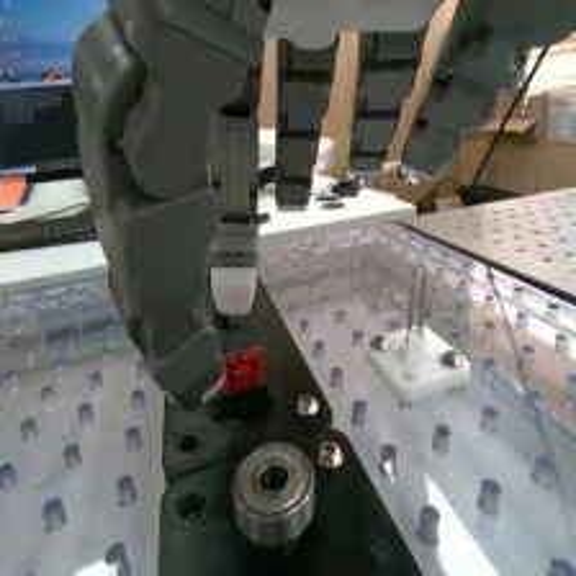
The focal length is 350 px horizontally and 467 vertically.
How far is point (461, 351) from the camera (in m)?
0.19
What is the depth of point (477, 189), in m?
2.40
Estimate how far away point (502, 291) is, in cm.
24.1
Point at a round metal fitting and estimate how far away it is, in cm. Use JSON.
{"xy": [273, 487], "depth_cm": 10.6}
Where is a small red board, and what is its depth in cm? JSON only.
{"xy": [248, 369], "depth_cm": 14.5}
